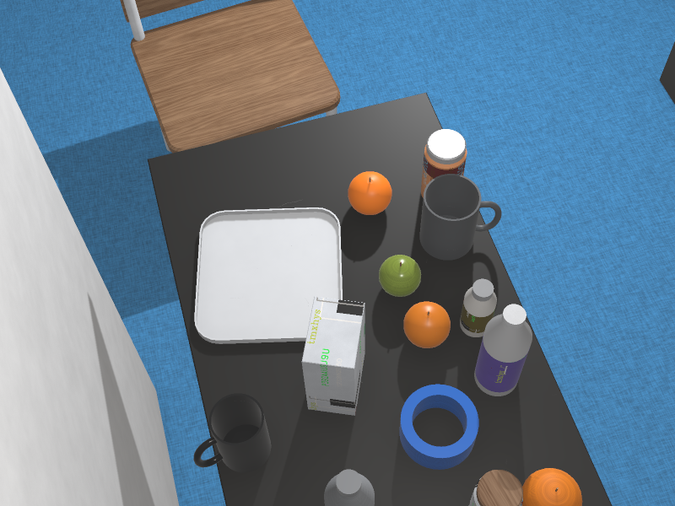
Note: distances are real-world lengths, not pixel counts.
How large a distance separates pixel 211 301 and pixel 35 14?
6.646ft

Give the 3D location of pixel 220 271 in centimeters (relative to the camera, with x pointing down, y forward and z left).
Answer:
(2.9, 146.3, 18.5)

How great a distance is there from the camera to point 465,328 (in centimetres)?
138.7

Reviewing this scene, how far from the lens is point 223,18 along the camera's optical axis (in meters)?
2.405

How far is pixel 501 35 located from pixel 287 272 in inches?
70.47

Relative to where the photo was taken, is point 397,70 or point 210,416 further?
point 397,70

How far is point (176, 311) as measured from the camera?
2.477m

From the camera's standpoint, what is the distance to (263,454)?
127.6 centimetres

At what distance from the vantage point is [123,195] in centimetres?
268.1

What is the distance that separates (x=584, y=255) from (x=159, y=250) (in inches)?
46.23

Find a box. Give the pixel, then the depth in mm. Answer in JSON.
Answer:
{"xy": [334, 355], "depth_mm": 1205}

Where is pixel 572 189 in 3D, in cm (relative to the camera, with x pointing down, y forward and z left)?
(-18.3, 265.5, -67.5)

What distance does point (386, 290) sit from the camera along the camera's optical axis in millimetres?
1411

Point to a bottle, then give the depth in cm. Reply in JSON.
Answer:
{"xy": [477, 308], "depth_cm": 132.6}

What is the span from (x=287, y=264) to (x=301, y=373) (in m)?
0.188

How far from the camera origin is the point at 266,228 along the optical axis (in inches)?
59.20

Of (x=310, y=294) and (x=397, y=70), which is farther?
(x=397, y=70)

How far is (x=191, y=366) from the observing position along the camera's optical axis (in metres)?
2.392

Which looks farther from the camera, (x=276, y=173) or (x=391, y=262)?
(x=276, y=173)
